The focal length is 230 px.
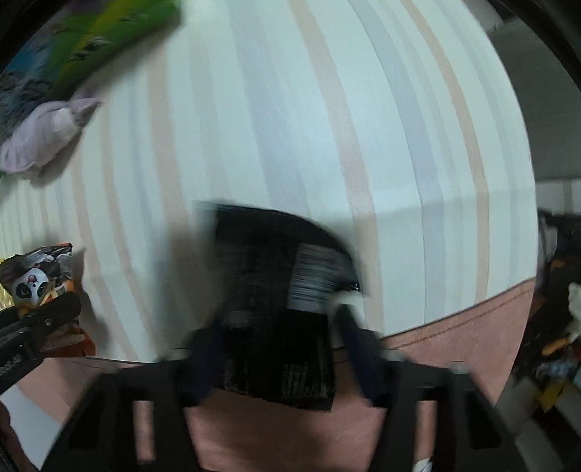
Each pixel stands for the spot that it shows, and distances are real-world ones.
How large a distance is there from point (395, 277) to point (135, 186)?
15.4 cm

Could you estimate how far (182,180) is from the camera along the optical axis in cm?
11.3

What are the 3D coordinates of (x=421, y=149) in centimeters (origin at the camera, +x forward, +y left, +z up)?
(10.4, -6.9, 4.6)

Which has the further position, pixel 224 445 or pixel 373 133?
pixel 224 445

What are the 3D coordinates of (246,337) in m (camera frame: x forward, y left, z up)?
(0.100, 0.020, -0.047)

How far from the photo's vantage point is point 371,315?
11.8cm

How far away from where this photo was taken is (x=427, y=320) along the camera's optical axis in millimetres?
117

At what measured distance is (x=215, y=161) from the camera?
11.1 cm

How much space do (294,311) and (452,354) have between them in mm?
124

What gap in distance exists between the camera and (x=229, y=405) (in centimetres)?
13.3

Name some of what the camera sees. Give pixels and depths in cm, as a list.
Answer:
- black packet (274,295): 10.4 cm

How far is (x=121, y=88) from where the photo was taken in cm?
10.3

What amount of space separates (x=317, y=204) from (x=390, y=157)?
4.5 centimetres

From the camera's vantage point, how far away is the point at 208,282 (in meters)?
0.122

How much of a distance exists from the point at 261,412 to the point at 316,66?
22.2cm

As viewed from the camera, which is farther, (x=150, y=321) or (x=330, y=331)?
(x=150, y=321)

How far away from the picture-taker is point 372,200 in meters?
0.111
